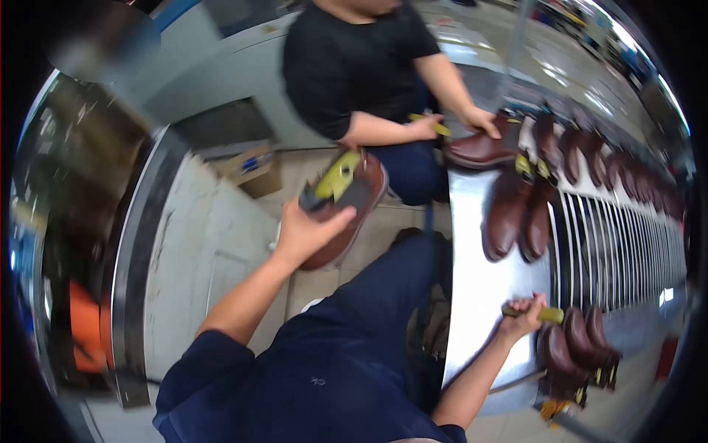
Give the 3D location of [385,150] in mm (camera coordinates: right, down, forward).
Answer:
(85, -233, 650)

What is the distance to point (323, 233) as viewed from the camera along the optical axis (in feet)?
1.07

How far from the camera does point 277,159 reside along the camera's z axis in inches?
60.24

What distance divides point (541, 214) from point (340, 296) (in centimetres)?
56.8

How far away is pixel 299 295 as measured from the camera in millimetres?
1239

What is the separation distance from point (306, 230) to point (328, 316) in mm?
256

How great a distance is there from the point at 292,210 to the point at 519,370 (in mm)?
638

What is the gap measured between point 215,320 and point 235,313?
4.3cm

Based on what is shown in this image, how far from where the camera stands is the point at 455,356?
1.421 feet

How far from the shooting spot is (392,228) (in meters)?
1.33

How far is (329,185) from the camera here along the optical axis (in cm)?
29.7

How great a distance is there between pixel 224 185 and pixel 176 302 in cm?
43.2

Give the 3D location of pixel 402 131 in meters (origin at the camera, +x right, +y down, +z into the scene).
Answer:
(0.126, -0.270, 0.585)

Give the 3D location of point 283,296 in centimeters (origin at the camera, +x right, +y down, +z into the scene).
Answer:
(-38.8, 36.1, 110.8)

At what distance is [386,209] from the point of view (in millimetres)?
1288

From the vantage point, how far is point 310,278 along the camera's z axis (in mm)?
1251

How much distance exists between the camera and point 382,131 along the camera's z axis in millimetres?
567

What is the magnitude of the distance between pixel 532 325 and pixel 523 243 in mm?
210
